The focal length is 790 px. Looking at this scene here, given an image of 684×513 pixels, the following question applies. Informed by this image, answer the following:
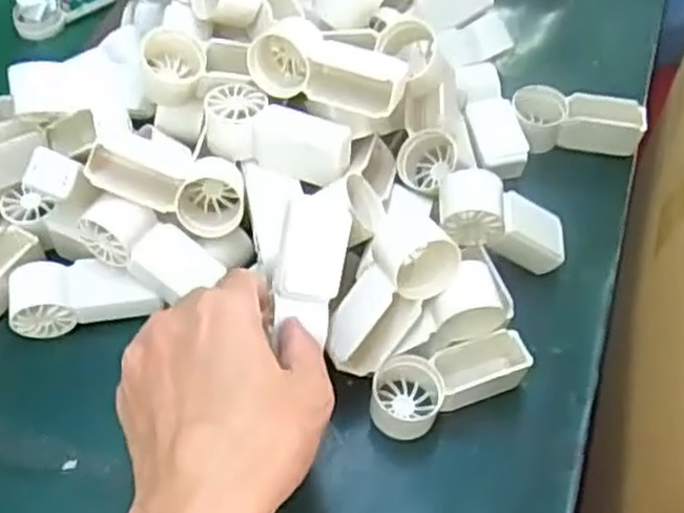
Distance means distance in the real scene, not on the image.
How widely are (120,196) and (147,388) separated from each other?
0.164 m

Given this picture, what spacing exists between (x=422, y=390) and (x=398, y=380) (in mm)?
16

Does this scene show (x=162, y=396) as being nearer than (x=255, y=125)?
Yes

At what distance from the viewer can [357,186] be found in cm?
48.8

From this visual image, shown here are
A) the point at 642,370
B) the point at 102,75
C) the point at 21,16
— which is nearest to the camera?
the point at 642,370

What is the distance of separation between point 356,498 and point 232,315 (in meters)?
0.161

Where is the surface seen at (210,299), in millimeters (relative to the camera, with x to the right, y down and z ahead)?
(-57, 19, 344)

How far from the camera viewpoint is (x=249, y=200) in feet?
1.604

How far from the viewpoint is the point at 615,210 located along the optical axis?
1.856 ft

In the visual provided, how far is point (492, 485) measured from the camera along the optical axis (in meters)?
0.442

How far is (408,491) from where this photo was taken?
447mm

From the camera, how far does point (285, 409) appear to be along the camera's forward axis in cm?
33.0

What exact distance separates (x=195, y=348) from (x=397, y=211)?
20.5 cm

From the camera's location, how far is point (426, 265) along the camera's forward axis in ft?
1.479

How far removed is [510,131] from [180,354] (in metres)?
0.333

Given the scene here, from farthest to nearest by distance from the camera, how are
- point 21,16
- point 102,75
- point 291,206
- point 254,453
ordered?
point 21,16
point 102,75
point 291,206
point 254,453

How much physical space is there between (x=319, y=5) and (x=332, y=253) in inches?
7.89

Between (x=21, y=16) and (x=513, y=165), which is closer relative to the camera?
(x=513, y=165)

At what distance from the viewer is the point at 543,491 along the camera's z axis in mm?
433

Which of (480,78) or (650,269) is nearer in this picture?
(650,269)

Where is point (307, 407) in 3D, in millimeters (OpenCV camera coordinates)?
(-15, 65, 340)

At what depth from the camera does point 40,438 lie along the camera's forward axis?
45.5 cm

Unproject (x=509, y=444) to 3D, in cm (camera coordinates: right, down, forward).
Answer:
(9.6, 10.8, 45.5)
